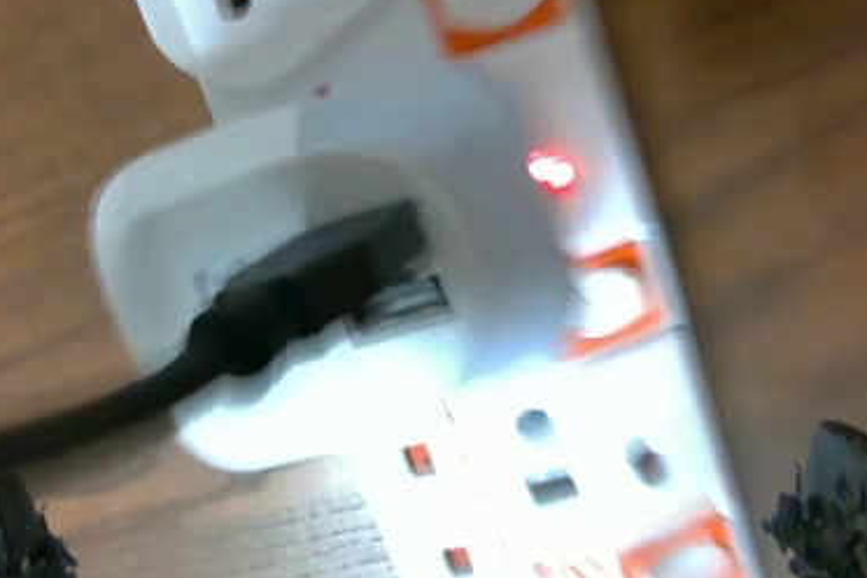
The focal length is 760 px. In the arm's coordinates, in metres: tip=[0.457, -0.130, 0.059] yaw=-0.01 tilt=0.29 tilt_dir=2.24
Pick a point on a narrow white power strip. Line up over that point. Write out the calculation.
Narrow white power strip: at (567, 523)
Spot straight below the gripper: (457, 327)
Error right in the image ≈ 0.025 m
Error up in the image ≈ -0.031 m
Image right, in the arm's axes = (cos(yaw), sin(yaw)) = (cos(-0.01), sin(-0.01)) = (1.000, -0.010)
Image up, in the arm's axes = (-sin(yaw), cos(yaw)) = (0.010, 1.000)
Move = error right * image right + error up * image up = 0.025 * (1.000, -0.010) + (-0.031) * (0.010, 1.000) = (0.025, -0.031) m
New position = tip + move = (0.457, -0.130) + (0.025, -0.031) = (0.482, -0.161) m
Length of the move = sqrt(0.025^2 + (-0.031)^2) = 0.040 m
Lined up to begin with (within 0.02 m)? 0.040 >= 0.02, so no
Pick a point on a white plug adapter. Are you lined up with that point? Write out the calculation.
White plug adapter: at (208, 201)
Spot straight below the gripper: (457, 327)
Error right in the image ≈ -0.027 m
Error up in the image ≈ 0.037 m
Image right, in the arm's axes = (cos(yaw), sin(yaw)) = (cos(-0.01), sin(-0.01)) = (1.000, -0.010)
Image up, in the arm's axes = (-sin(yaw), cos(yaw)) = (0.010, 1.000)
Move = error right * image right + error up * image up = -0.027 * (1.000, -0.010) + 0.037 * (0.010, 1.000) = (-0.027, 0.037) m
New position = tip + move = (0.457, -0.130) + (-0.027, 0.037) = (0.430, -0.093) m
Length of the move = sqrt((-0.027)^2 + 0.037^2) = 0.046 m
Lined up (within 0.02 m)? 0.046 >= 0.02, so no
